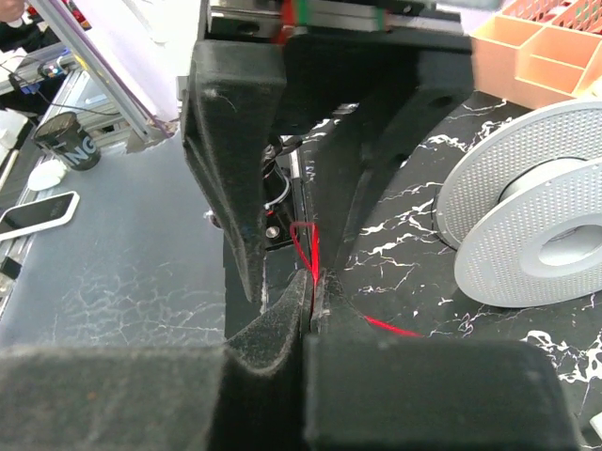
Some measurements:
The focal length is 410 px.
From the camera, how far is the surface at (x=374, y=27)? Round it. 11 centimetres
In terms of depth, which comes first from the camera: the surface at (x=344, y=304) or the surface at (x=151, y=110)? the surface at (x=344, y=304)
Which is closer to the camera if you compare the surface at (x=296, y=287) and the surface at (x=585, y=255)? the surface at (x=296, y=287)
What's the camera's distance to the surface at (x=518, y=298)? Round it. 37 centimetres
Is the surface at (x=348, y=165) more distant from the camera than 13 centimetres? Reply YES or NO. YES
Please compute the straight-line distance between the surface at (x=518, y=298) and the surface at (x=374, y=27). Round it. 35 centimetres
